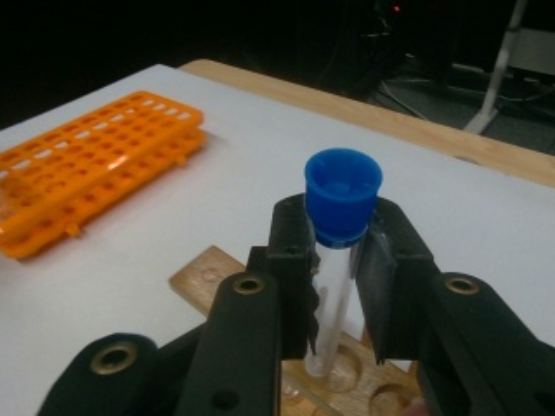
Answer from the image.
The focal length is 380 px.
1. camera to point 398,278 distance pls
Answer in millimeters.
73 mm
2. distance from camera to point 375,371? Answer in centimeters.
16.8 cm
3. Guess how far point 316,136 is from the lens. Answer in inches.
18.9 in
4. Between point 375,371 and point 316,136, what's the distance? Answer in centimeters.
35.4 cm
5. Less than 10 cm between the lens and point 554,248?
no
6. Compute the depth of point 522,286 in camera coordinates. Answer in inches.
11.5 in
